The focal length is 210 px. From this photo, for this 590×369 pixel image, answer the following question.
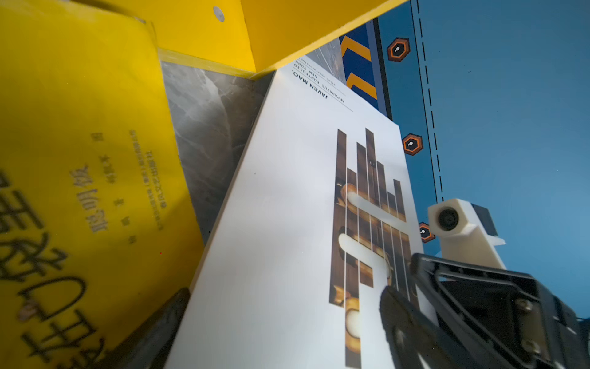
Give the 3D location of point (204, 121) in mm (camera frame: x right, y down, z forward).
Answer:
(-60, -40, 149)

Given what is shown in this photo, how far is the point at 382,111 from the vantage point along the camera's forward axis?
492 millimetres

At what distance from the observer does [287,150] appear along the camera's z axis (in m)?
0.151

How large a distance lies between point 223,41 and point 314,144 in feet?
0.331

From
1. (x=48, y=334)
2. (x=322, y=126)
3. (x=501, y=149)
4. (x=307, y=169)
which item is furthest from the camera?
(x=501, y=149)

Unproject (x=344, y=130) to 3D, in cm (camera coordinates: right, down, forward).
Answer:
(5.9, -4.9, 21.3)

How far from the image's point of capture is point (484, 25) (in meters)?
0.384

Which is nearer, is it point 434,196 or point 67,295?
point 67,295

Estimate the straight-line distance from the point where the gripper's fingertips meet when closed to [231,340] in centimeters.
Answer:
2.6

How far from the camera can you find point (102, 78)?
0.084 metres

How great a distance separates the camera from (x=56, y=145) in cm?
7.5

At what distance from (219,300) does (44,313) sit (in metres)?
0.058

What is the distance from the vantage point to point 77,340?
0.078m

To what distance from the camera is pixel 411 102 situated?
45.9 centimetres

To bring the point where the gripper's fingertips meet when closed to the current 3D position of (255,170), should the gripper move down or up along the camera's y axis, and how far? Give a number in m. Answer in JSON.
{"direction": "up", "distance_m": 0.057}

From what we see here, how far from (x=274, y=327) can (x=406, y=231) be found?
16.4cm

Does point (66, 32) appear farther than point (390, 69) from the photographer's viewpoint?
No

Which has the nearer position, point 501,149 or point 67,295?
point 67,295

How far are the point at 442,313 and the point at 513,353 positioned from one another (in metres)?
0.037

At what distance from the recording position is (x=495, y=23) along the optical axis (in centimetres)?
37.6

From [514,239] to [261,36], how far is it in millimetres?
583

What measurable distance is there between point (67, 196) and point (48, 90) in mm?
35

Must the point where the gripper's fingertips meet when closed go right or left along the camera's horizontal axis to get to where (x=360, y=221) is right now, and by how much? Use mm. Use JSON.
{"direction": "right", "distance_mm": 60}

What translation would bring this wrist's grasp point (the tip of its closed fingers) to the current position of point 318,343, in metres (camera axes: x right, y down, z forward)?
(0.016, 0.026, 0.011)

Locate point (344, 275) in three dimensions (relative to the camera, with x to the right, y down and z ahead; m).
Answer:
(0.038, 0.058, 0.136)

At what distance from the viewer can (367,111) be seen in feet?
0.881

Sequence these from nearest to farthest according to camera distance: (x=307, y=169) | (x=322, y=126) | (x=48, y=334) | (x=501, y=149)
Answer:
(x=48, y=334)
(x=307, y=169)
(x=322, y=126)
(x=501, y=149)
